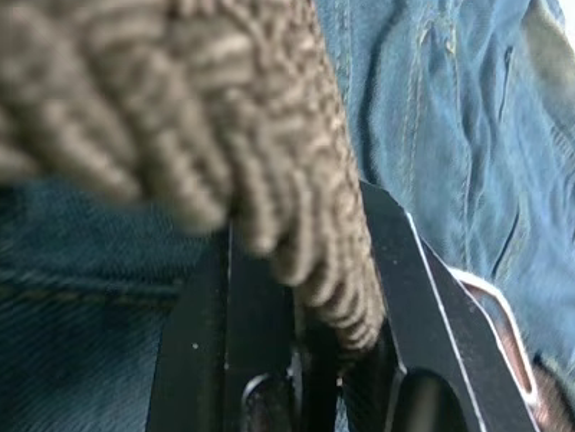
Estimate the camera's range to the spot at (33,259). approximately 8.7 cm
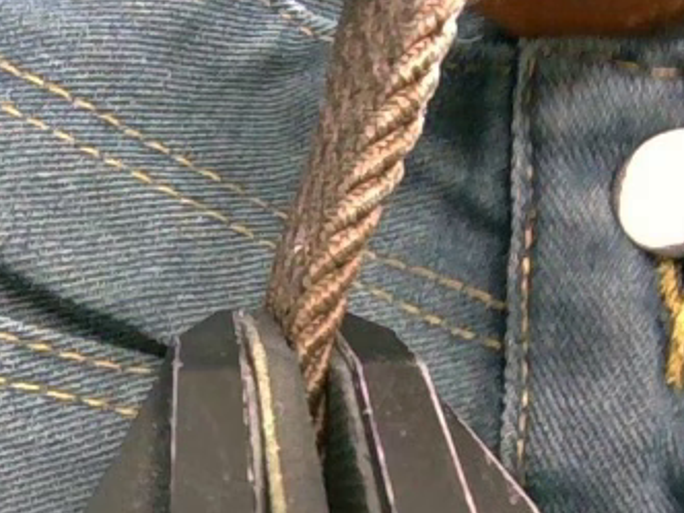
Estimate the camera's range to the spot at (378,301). approximately 10.6 cm
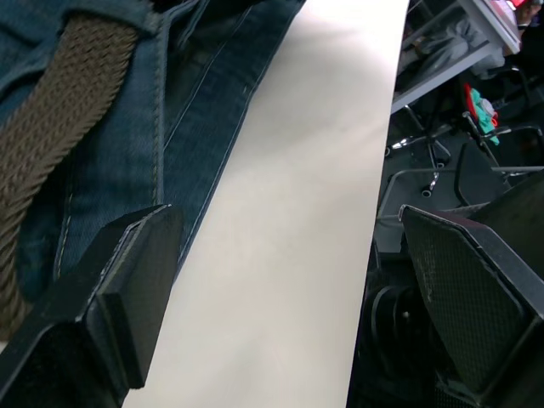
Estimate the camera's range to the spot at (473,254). approximately 6.9 cm
